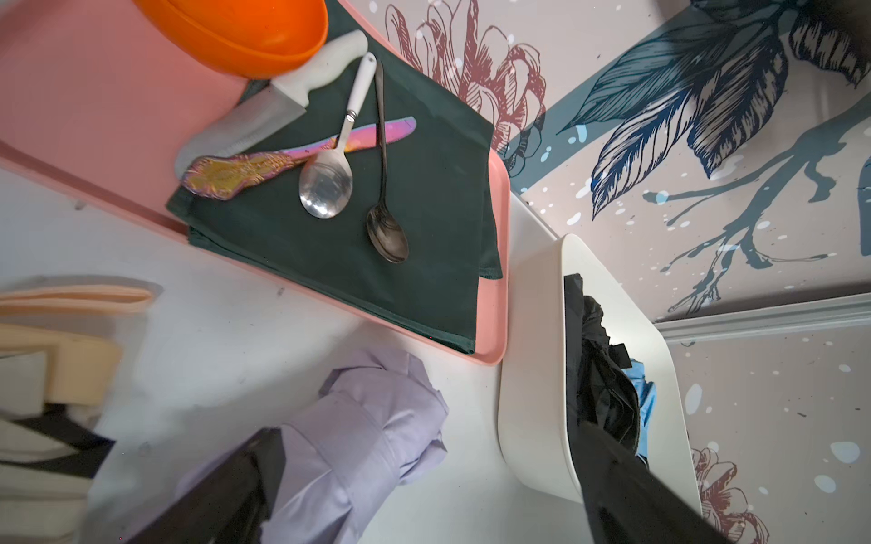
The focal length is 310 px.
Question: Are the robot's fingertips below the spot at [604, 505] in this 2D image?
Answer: no

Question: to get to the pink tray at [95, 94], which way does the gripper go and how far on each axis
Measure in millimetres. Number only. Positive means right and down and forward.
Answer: [-174, -91, 117]

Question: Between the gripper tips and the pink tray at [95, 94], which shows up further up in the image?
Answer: the pink tray at [95, 94]

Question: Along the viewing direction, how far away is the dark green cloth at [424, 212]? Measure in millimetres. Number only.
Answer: 296

